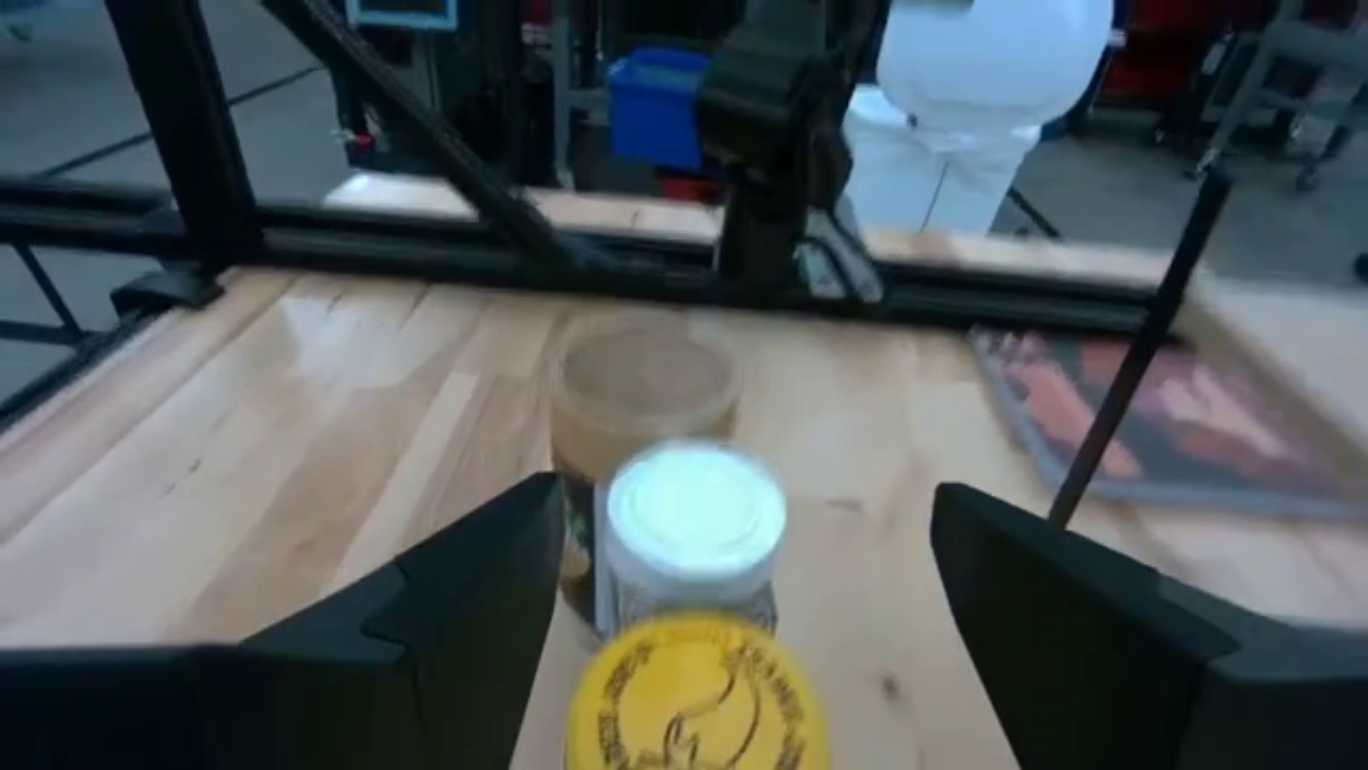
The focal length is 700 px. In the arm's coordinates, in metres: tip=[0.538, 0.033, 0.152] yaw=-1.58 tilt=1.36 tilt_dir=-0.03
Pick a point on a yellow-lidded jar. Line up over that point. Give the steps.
Yellow-lidded jar: at (695, 698)
Where the gripper would land: (727, 674)
Gap right in the image ≈ -0.006 m
Gap up in the image ≈ -0.005 m
Image right, in the arm's axes = (cos(yaw), sin(yaw)) = (cos(-1.58), sin(-1.58)) = (-0.009, -1.000)
Image up, in the arm's axes = (-sin(yaw), cos(yaw)) = (1.000, -0.009)
Move = gap right · image right + gap up · image up = -0.006 · (-0.009, -1.000) + (-0.005) · (1.000, -0.009) = (-0.005, 0.006) m
New position = tip + move = (0.538, 0.033) + (-0.005, 0.006) = (0.533, 0.039) m
Distance to move = √((-0.005)² + 0.006²) = 0.008 m
Lined up already (within 0.02 m)? 0.008 < 0.02, so yes
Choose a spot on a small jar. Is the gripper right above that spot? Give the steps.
Small jar: at (695, 516)
Where the gripper would land: (727, 674)
Gap right in the image ≈ -0.005 m
Gap up in the image ≈ 0.043 m
Image right, in the arm's axes = (cos(yaw), sin(yaw)) = (cos(-1.58), sin(-1.58)) = (-0.009, -1.000)
Image up, in the arm's axes = (-sin(yaw), cos(yaw)) = (1.000, -0.009)
Move = gap right · image right + gap up · image up = -0.005 · (-0.009, -1.000) + 0.043 · (1.000, -0.009) = (0.043, 0.005) m
New position = tip + move = (0.538, 0.033) + (0.043, 0.005) = (0.581, 0.038) m
Distance to move = √(0.043² + 0.005²) = 0.043 m
Lined up (within 0.02 m)? 0.043 ≥ 0.02, so no
